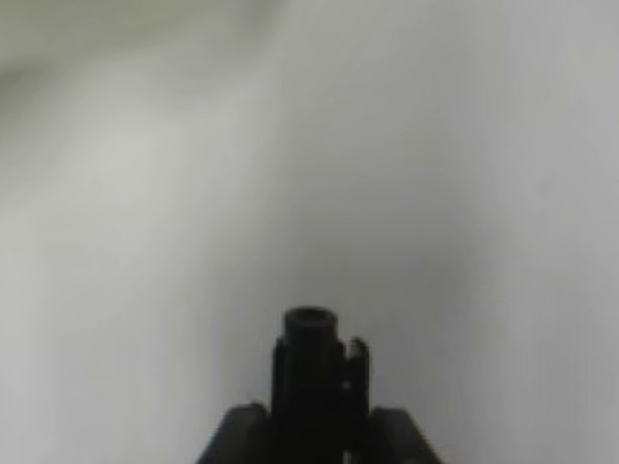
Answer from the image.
What depth would a depth sensor at the camera report for the spot at pixel (547, 448)?
Answer:
Roughly 21.7 cm.
What's the 3D distance the spot at pixel (7, 389) to the spot at pixel (195, 149)?
Answer:
Roughly 7.7 cm.
how far is the spot at pixel (603, 175) from the spot at pixel (219, 330) in real life
Answer:
Roughly 10.7 cm.
Find the depth of the spot at pixel (219, 330).
Answer:
Roughly 20.6 cm.
What's the depth to the spot at pixel (195, 149)?
Answer:
Roughly 20.1 cm.
how far away is the spot at pixel (41, 164) from the camera in this shot
Answer:
Roughly 19.8 cm.
What's the depth of the spot at pixel (7, 389) in this frame?
Answer:
Roughly 20.3 cm.
How much distance lies between the spot at pixel (41, 164) and the spot at pixel (547, 448), point to point?
Answer:
Roughly 15.1 cm.
